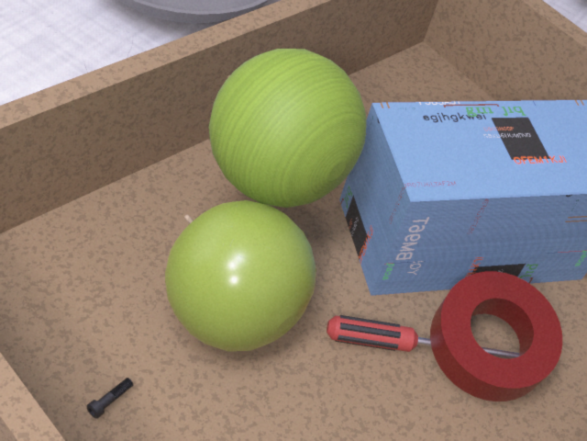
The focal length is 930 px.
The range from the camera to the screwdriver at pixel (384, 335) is 0.46 m.
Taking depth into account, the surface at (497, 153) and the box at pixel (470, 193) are 0.03 m apart.
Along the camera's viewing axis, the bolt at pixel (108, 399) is 0.41 m out.
